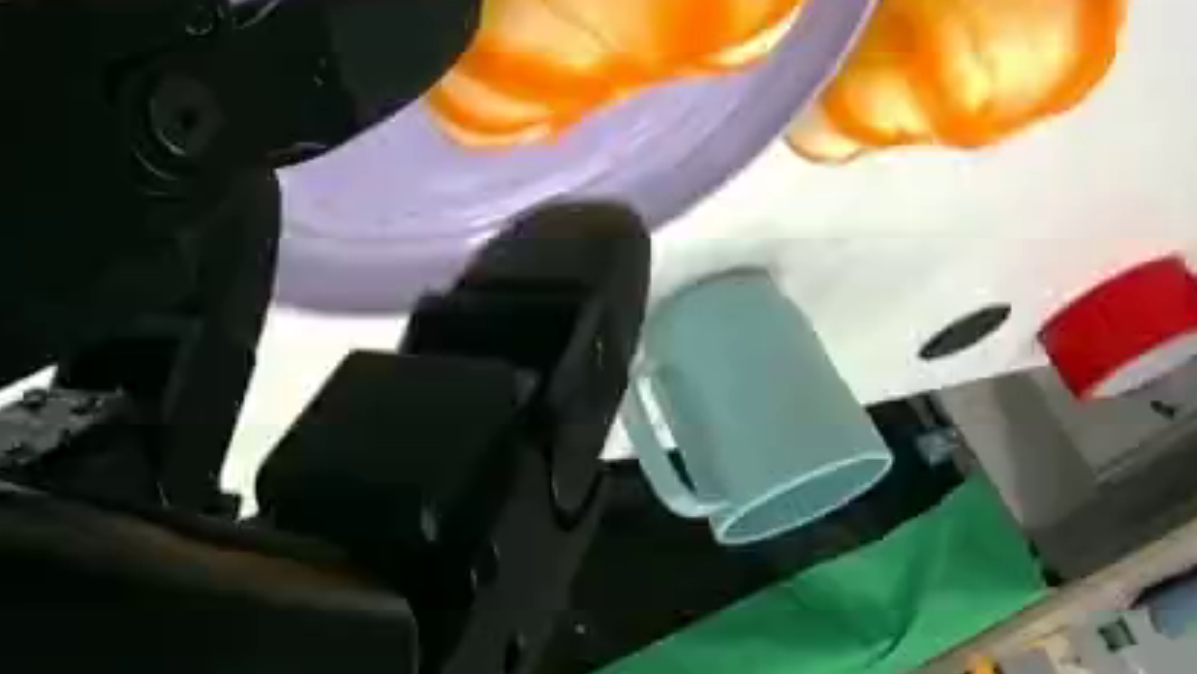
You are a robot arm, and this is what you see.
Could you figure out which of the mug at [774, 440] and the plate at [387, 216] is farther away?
the mug

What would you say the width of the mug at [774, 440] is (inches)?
3.6 in

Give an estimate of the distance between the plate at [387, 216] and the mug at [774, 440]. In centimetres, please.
18.7 cm

